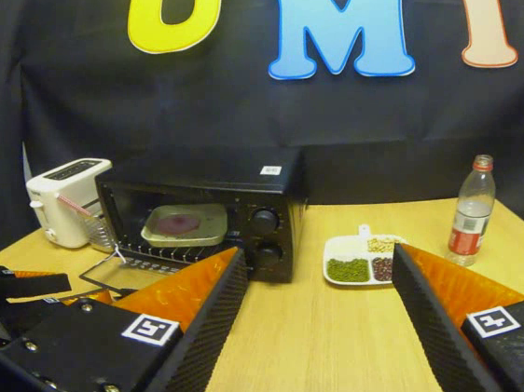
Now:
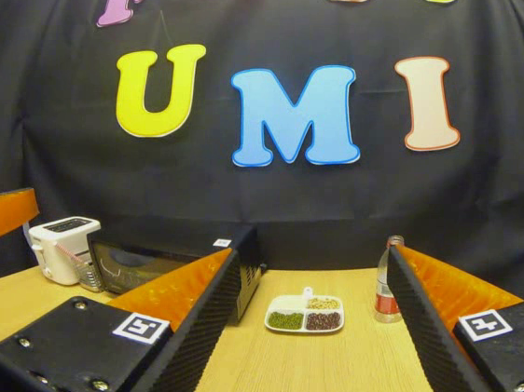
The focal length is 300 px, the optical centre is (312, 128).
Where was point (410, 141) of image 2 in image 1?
[468, 55]
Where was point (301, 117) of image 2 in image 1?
[349, 24]
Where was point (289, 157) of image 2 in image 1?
[335, 68]
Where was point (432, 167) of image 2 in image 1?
[489, 86]
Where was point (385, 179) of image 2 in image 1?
[441, 96]
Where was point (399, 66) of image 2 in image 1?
out of view
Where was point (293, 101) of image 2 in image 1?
[339, 6]
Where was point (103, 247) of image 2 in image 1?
[116, 189]
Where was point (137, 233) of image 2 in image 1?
[157, 166]
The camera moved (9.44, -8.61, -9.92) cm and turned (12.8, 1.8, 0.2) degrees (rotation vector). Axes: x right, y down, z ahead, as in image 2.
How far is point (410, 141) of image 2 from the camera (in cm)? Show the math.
Same point in image 1: (468, 55)
Lens distortion: too large to triangulate
Depth by eye ≈ 77.5 cm
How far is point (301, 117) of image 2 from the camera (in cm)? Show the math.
Same point in image 1: (349, 24)
Lens distortion: too large to triangulate
Depth by eye ≈ 78.5 cm
